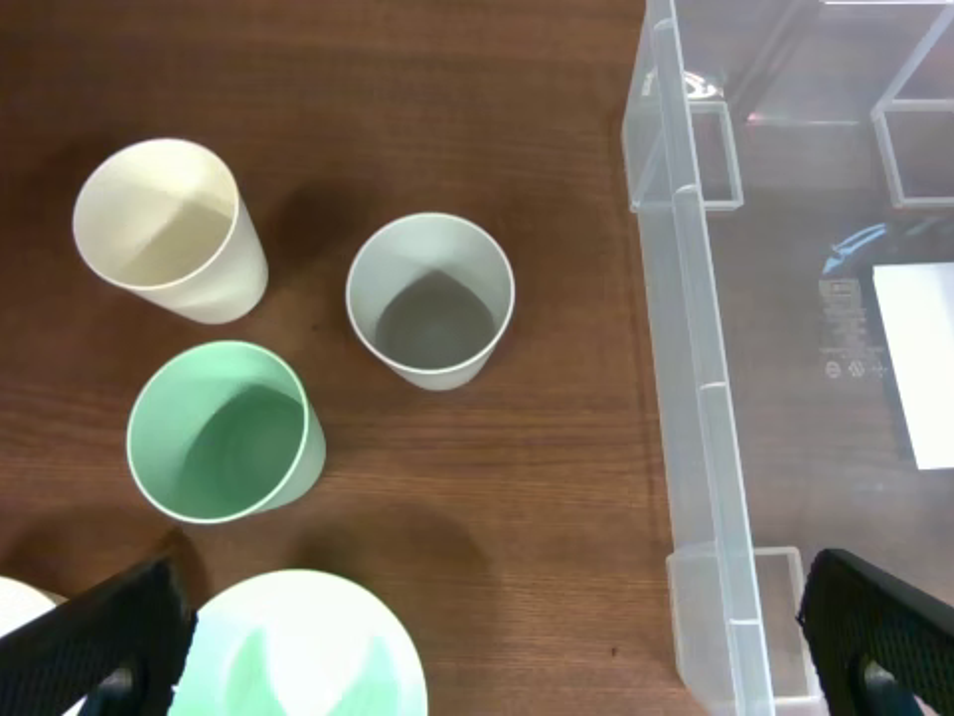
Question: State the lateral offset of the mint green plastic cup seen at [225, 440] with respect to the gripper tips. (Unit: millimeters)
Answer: It comes to 148 mm left.

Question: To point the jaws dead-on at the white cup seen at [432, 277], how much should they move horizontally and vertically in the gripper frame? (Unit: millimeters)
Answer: The gripper should go 39 mm left and 44 mm down.

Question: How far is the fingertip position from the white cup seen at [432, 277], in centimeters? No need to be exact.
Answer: Approximately 28 cm.

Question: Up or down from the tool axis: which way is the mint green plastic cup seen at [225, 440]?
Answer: It's down.

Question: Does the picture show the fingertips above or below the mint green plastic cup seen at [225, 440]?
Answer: In the picture, the fingertips are below the mint green plastic cup seen at [225, 440].

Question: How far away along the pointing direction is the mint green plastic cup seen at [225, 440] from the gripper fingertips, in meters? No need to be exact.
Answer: That'd be 0.22 m.

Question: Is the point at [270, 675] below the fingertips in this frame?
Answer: Yes.

